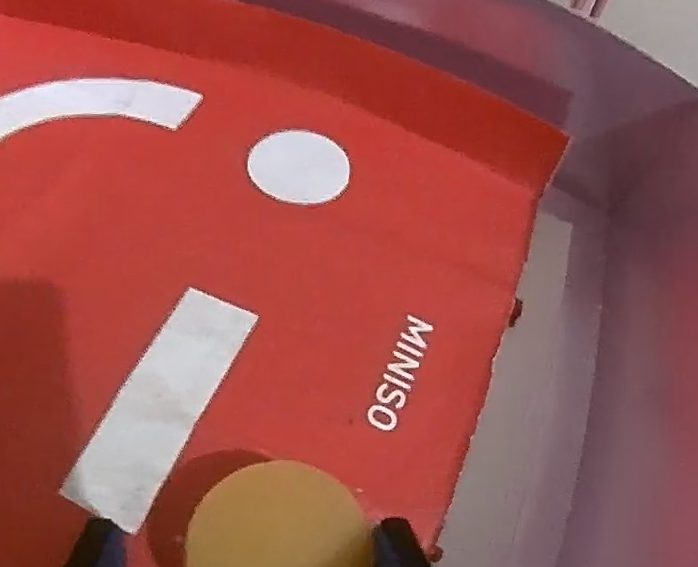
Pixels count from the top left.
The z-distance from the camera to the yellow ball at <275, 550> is 4 in.
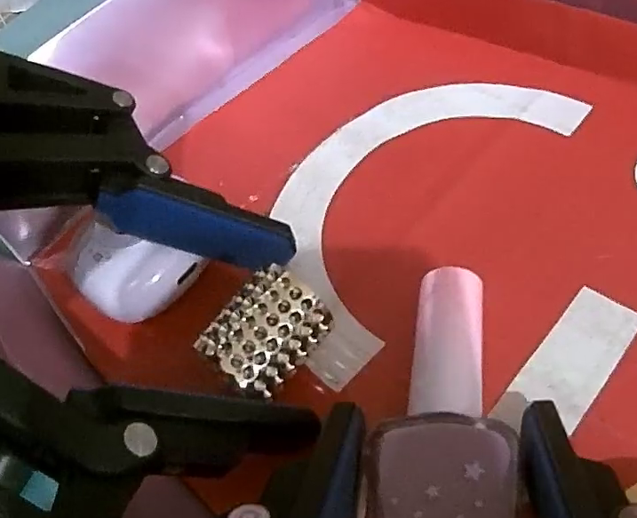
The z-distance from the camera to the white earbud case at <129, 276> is 6 in.
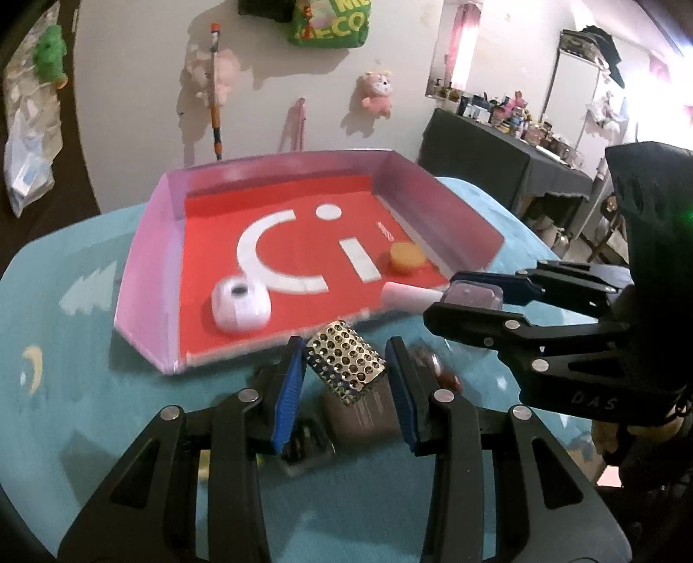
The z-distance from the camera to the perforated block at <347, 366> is 4 in.
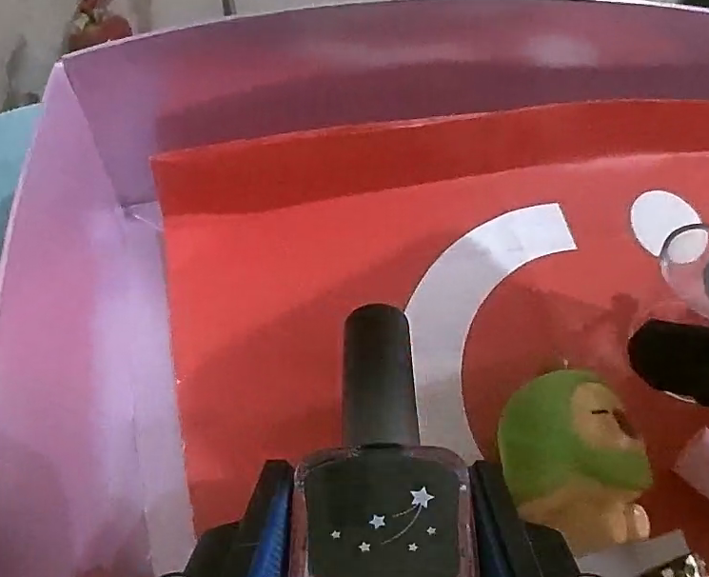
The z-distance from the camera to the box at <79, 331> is 5 in.
